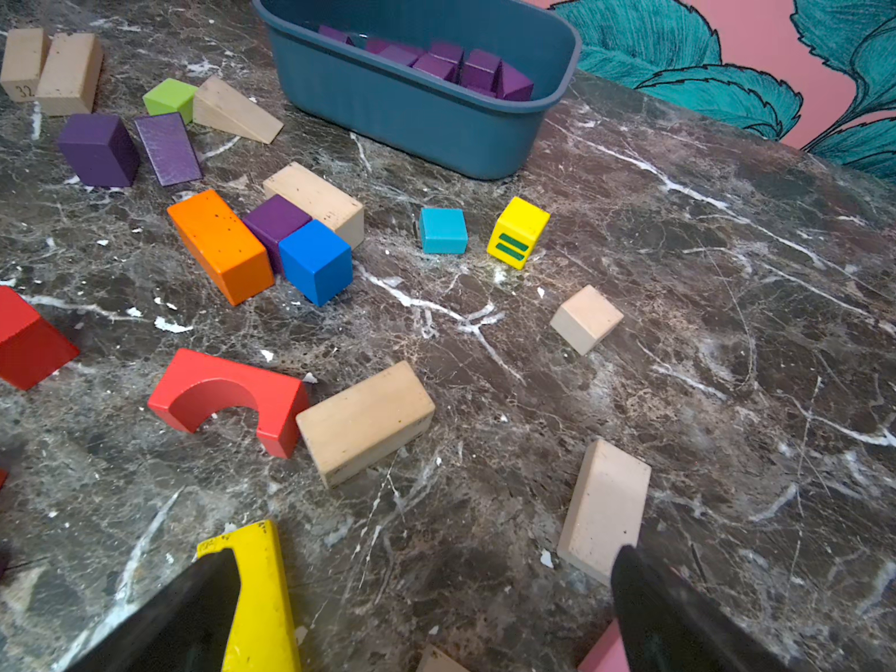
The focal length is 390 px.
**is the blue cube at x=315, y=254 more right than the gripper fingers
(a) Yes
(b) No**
(b)

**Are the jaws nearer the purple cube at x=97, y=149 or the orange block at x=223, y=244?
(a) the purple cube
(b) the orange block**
(b)

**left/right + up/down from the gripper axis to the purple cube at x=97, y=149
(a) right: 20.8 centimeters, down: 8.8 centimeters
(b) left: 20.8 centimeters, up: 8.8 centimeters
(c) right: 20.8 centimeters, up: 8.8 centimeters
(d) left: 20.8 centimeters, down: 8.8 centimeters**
(b)

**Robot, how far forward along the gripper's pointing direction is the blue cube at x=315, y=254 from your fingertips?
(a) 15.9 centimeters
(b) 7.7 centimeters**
(a)

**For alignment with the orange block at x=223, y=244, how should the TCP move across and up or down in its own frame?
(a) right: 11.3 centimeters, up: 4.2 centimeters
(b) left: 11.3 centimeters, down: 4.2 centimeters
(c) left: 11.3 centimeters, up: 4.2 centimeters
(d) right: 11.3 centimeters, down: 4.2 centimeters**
(c)

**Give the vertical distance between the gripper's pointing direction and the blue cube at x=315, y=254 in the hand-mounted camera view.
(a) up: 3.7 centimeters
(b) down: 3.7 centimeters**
(a)

